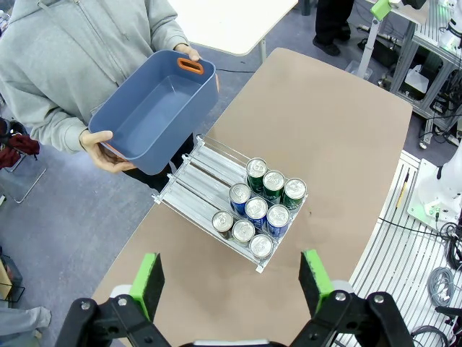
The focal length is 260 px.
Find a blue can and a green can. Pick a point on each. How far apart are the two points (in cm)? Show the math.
Blue can: at (255, 206), depth ≈ 57.7 cm
Green can: at (296, 187), depth ≈ 58.3 cm
Difference in the image plane ≈ 10.3 cm
Depth difference = 58.3 − 57.7 = 0.6 cm
Total distance = √(difference in the image plane² + depth difference²) = √(10.3² + 0.6²) = 10.3 cm
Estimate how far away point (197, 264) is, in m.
0.68
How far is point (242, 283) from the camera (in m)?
0.65
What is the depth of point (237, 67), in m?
2.19
